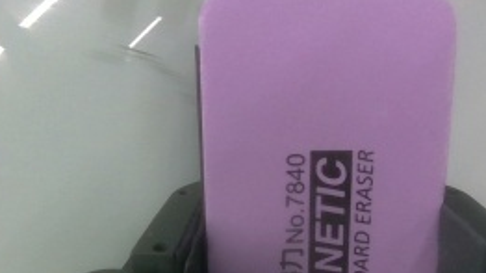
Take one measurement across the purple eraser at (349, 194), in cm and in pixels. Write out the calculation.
True size ≈ 5.0 cm
Opposite edges: (204, 194), (442, 194)
Size in the image = 442 - 204 = 238 px
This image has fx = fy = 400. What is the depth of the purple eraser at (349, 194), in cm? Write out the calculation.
Depth = focal length · true size / size in the image = 400 · 5.0 / 238 = 8.4 cm
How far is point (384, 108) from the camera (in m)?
0.082
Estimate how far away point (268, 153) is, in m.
0.081
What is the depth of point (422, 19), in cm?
8.0
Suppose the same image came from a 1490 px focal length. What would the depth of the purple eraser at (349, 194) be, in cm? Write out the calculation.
Depth = focal length · true size / size in the image = 1490 · 5.0 / 238 = 31.3 cm
